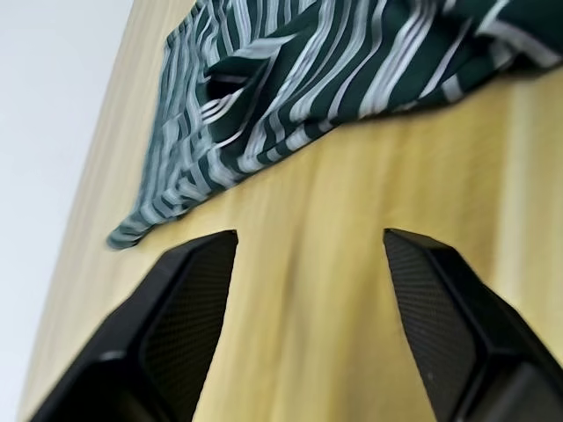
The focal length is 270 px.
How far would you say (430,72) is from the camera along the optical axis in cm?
11.7

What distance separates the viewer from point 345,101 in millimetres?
141

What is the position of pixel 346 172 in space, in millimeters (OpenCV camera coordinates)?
(32, -30, 144)

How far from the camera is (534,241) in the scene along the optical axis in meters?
0.088

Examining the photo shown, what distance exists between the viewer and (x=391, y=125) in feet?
0.430

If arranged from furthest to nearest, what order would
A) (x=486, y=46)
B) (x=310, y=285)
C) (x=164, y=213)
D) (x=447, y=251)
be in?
(x=164, y=213) → (x=310, y=285) → (x=486, y=46) → (x=447, y=251)

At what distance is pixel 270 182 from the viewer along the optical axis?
0.596 ft

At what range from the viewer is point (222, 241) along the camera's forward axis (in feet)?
0.284

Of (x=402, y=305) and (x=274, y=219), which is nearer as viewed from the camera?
(x=402, y=305)

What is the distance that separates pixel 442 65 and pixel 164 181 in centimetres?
25.2

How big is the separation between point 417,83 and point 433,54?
0.012m

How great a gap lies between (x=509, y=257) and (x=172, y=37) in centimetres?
47.7

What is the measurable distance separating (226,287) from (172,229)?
194mm

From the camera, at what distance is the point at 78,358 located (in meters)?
0.050

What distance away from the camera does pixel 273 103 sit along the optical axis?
176 mm

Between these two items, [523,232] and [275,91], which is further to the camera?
[275,91]

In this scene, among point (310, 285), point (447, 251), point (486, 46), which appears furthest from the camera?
point (310, 285)

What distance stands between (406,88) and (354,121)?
3.0cm

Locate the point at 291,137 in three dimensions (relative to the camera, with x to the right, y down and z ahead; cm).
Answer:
(0.3, -5.7, 16.8)

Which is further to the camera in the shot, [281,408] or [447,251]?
[281,408]

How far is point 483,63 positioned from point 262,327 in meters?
0.164

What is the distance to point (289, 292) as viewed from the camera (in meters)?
0.152

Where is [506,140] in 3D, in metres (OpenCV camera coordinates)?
(0.082, -0.033, 0.100)
